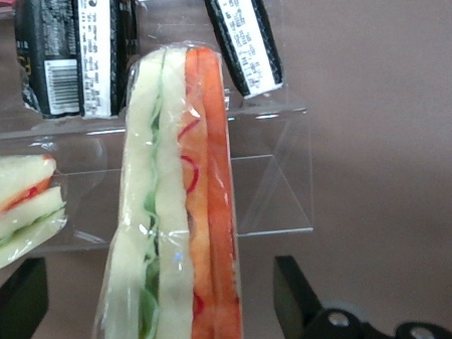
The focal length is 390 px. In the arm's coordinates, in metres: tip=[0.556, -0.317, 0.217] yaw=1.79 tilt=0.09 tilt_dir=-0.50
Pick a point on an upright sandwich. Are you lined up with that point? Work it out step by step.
Upright sandwich: at (174, 217)
Spot straight below the gripper: (164, 260)
Offset right in the image: about 0.004 m
Offset up in the image: about 0.017 m
Image right, in the arm's axes = (cos(yaw), sin(yaw)) = (cos(1.79), sin(1.79)) = (-0.217, 0.976)
Image up, in the arm's axes = (-sin(yaw), cos(yaw)) = (-0.976, -0.217)
Move = offset right * image right + offset up * image up = 0.004 * (-0.217, 0.976) + 0.017 * (-0.976, -0.217) = (-0.017, 0.000) m
Target = tip + move = (0.556, -0.317) + (-0.017, 0.000) = (0.539, -0.317) m
Distance to move = sqrt((-0.017)^2 + 0.000^2) = 0.017 m
Lined up (within 0.02 m)? 0.017 < 0.02, so yes
